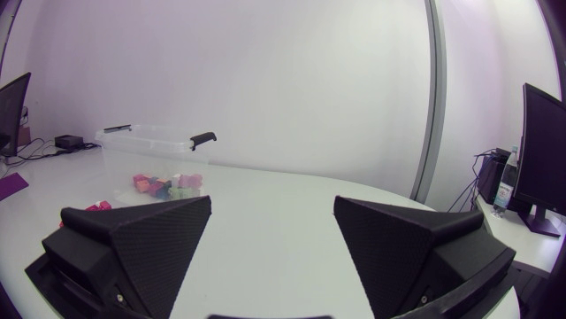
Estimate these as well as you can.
The depth offset of the spot at (394,91) relative to the spot at (441,122) is 0.232m.
Taking the spot at (265,241) as the reference, the spot at (171,62) is farther away by 0.367m.
Of the spot at (264,260) and the spot at (338,132), the camera is closer to the spot at (264,260).
The vector from the spot at (155,28) to the spot at (265,241) has a length of 0.974m.
From where the picture was taken, the spot at (155,28) is about 0.692m away.
